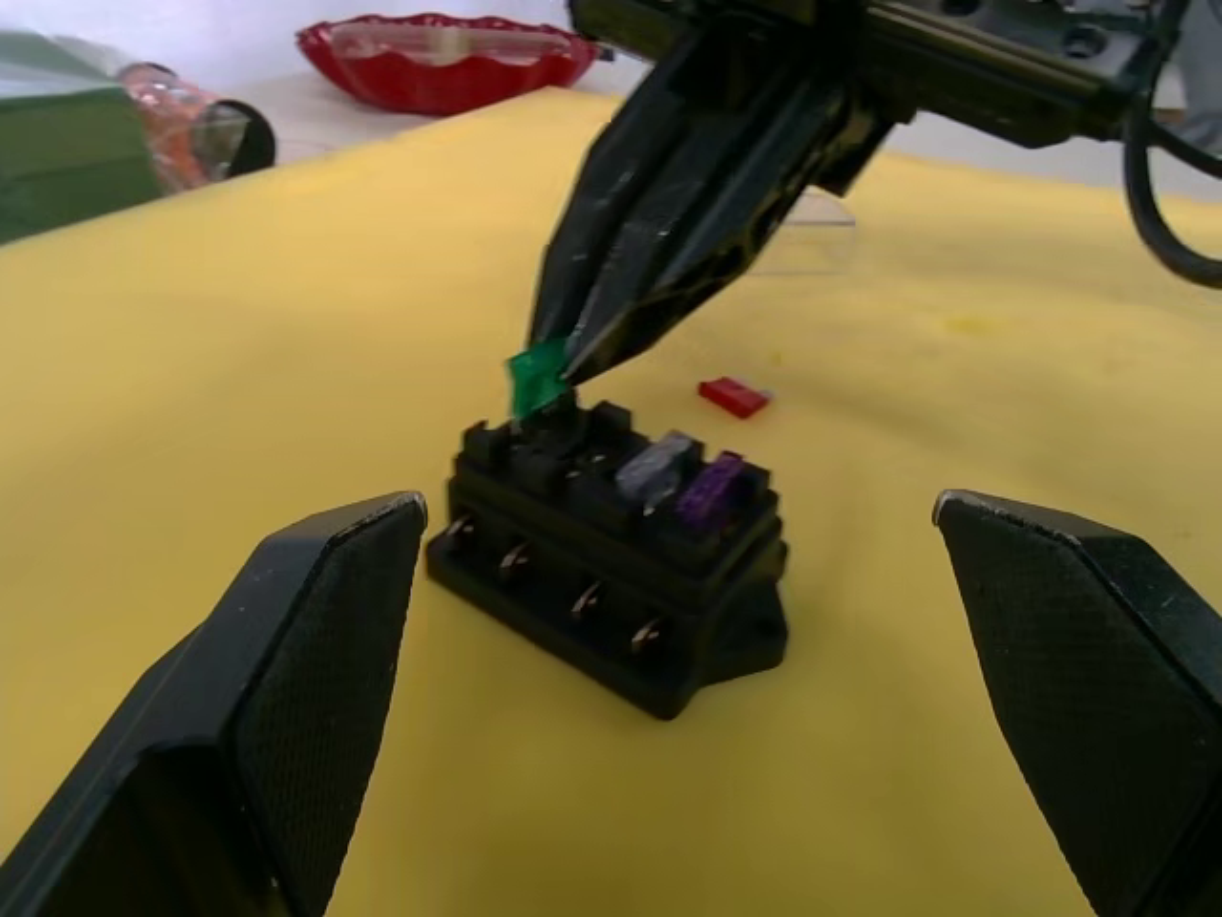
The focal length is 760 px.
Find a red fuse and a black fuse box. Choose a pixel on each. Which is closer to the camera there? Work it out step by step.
Red fuse: at (728, 392), depth ≈ 22.8 cm
Black fuse box: at (663, 610), depth ≈ 14.1 cm
Compare the depths: 14.1 < 22.8
Closer: black fuse box
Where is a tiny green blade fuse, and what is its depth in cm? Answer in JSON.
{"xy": [537, 367], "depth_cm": 14.1}
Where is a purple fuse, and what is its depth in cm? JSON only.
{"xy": [701, 507], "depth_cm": 14.0}
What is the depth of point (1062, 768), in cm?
7.4
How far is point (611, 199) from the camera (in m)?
0.131
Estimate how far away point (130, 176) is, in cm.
35.2
